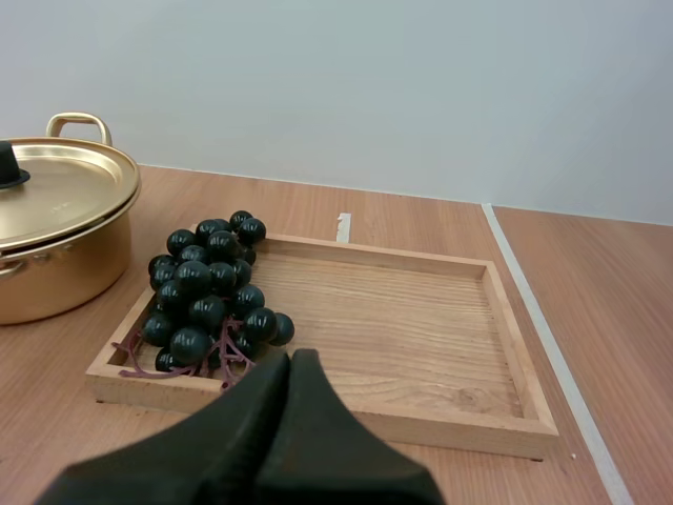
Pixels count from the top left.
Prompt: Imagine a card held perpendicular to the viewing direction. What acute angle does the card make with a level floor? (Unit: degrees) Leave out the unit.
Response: 55

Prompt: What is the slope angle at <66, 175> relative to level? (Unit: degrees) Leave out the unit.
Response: 11

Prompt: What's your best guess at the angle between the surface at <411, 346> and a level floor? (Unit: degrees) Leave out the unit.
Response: 0

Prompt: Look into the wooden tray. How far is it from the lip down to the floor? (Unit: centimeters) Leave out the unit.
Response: 1.6

